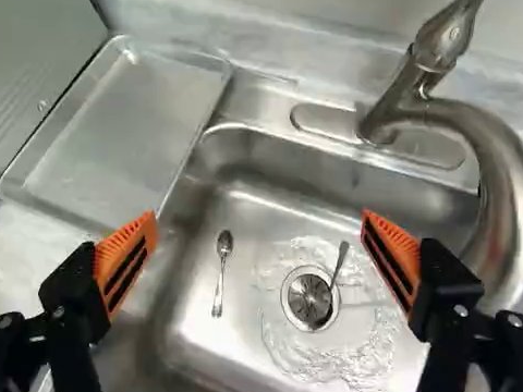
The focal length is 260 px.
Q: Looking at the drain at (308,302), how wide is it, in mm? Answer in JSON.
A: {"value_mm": 108}
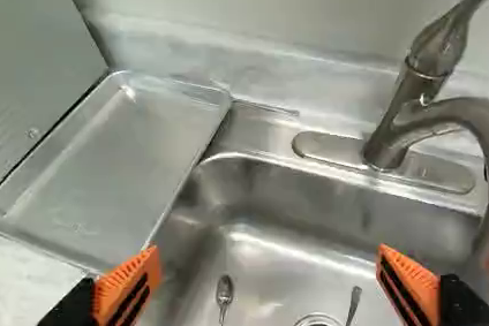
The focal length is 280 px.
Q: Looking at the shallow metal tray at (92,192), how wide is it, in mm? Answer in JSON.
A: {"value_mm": 319}
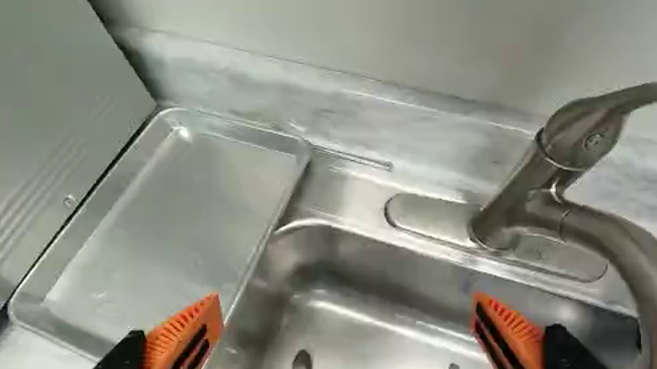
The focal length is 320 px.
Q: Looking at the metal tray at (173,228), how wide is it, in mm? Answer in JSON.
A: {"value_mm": 320}
